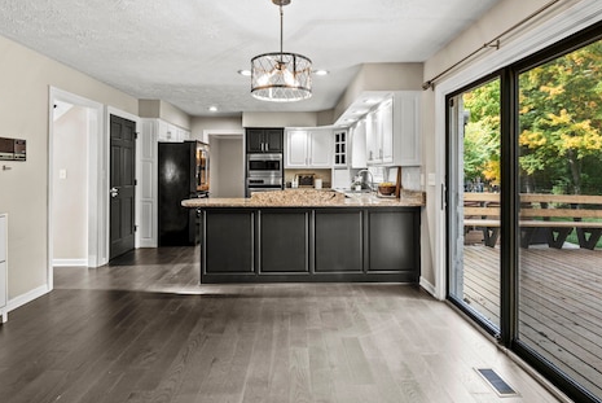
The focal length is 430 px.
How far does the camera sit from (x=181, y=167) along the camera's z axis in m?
7.37

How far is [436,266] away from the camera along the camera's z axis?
4444 millimetres

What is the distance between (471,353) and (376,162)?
302cm

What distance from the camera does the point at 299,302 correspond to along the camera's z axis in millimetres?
4252

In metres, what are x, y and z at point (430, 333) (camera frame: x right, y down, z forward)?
(1.01, 1.03, 3.45)

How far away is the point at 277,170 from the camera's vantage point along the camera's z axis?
8553mm

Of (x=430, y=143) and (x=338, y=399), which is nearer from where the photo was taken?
(x=338, y=399)

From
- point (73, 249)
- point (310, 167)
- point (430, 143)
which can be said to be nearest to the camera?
point (430, 143)

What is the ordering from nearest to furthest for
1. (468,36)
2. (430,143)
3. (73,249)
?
(468,36) → (430,143) → (73,249)

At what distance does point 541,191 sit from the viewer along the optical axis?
2.76m

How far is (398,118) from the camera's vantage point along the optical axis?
4806mm

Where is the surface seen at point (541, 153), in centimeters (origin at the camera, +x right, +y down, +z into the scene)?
(152, -31, 275)

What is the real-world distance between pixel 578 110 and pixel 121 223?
19.4 feet

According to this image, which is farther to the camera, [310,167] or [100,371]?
[310,167]

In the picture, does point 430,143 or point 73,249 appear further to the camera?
point 73,249

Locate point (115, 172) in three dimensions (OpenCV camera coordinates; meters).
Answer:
(-2.64, -0.41, 6.13)

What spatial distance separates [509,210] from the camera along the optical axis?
3.10 metres

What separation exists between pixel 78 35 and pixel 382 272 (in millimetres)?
3897

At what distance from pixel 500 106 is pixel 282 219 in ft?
8.48

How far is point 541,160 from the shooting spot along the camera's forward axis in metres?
2.75

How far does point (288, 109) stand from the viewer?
8392mm

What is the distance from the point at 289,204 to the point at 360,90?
156 centimetres

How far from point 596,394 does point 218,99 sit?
6.17 m
